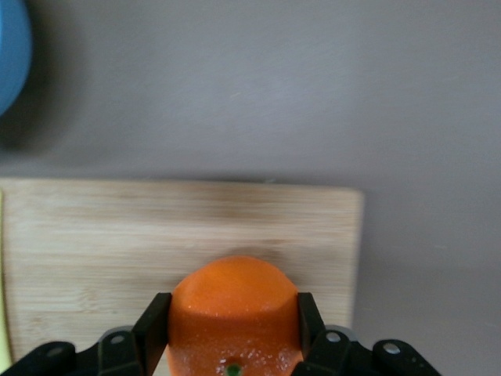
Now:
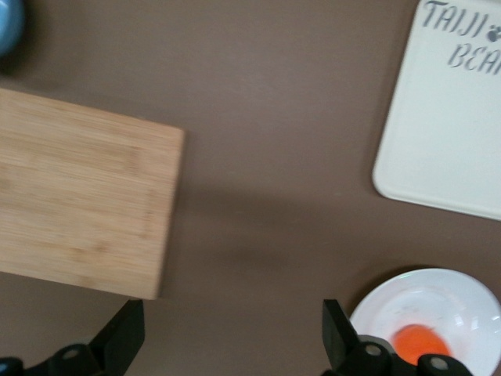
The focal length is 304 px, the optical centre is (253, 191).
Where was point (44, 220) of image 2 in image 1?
out of view
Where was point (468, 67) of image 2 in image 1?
out of view
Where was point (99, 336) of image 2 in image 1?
on the gripper
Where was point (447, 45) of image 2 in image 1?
out of view
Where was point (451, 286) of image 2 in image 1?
out of view
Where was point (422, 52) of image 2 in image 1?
out of view
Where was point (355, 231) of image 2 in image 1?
out of view
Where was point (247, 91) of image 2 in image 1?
[456, 99]
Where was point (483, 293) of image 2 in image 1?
out of view
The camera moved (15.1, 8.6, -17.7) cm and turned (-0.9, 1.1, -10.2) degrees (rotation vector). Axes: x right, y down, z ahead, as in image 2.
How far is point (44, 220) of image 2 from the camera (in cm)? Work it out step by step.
Same point in image 1: out of view, so can't triangulate
Estimated depth ≈ 39.4 cm
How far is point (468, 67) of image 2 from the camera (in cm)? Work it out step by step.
Same point in image 1: out of view, so can't triangulate
Estimated depth ≈ 38.3 cm
